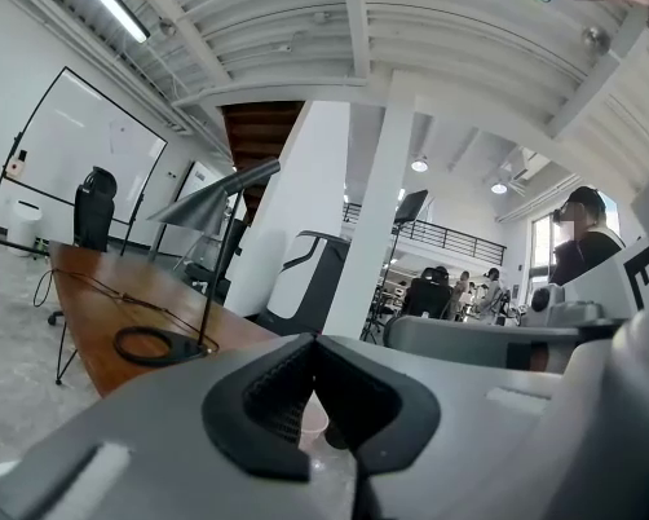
### Camera-to-point at column 345, row 69 range? (Unit: feet) Round it. Number only.
5

### dist the point at column 243, row 327 to the point at column 454, row 292? (Unit: feet) Round it. Number only.
8

### Judge whether the point at column 243, row 327 lies more than 1 foot away from the camera. Yes or no?
Yes.

### distance camera the point at column 279, row 252
(Unit: feet) Round it. Number only.
7

### Is the point at column 285, row 256 more than 10 feet from where the picture was taken? Yes or no?
No.

### What's the z-distance of the point at column 432, row 88 from the camera? (Unit: feet) Round it. Number only.
4

### Which lies at the greater depth: the point at column 454, row 292 or the point at column 374, row 168?
point at column 454, row 292

